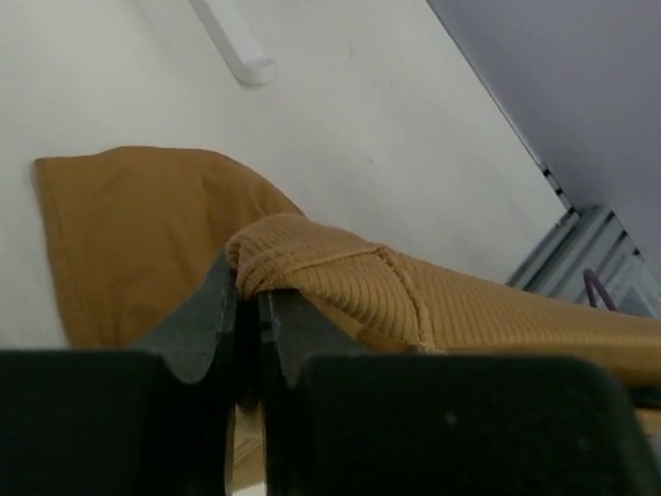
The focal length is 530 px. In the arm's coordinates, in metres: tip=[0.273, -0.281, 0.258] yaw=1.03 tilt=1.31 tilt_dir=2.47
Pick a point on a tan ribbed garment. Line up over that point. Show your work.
Tan ribbed garment: pixel (138, 218)
Spot straight below the gripper: (252, 261)
Offset right in the picture ≈ 0.022 m (measured parallel to the ground, though from here the point appears left of the landing spot)
Offset up in the picture ≈ 0.099 m
Picture right, in the arm's axes = (cos(yaw), sin(yaw)) = (cos(1.03), sin(1.03)) = (0.515, 0.857)
Picture up, in the arm's axes = (-sin(yaw), cos(yaw)) = (-0.857, 0.515)
Move = offset right * picture right + offset up * picture up = 0.022 * (0.515, 0.857) + 0.099 * (-0.857, 0.515) = (-0.074, 0.070) m
Goal = tip + move = (0.273, -0.281) + (-0.074, 0.070) = (0.199, -0.211) m
Distance to move = sqrt((-0.074)^2 + 0.070^2) = 0.102 m
Lined up before moving (within 0.02 m)? 0.102 >= 0.02, so no
